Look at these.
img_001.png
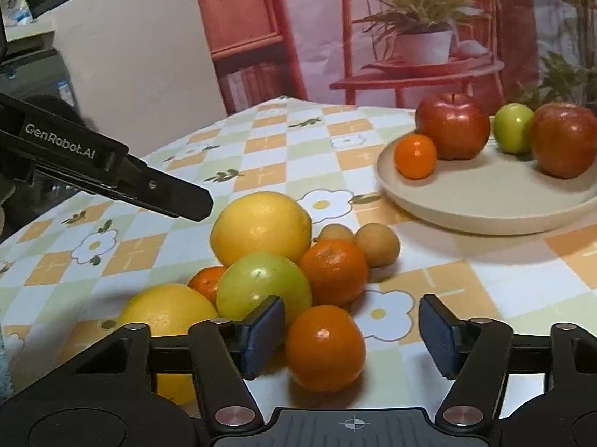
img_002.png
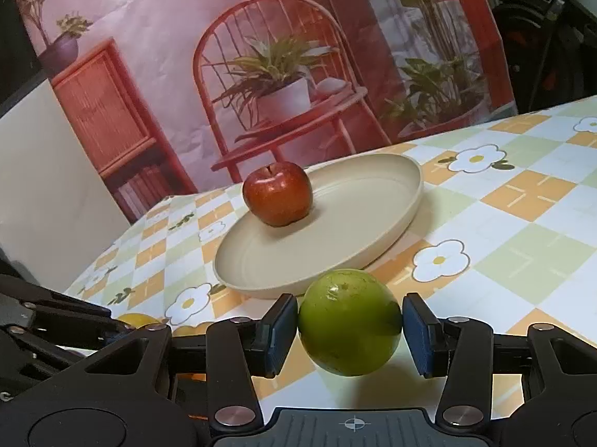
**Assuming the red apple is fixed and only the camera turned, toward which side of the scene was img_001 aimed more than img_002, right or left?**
left

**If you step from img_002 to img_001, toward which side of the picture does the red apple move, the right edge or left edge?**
right edge

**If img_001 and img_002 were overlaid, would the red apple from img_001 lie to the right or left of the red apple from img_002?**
right

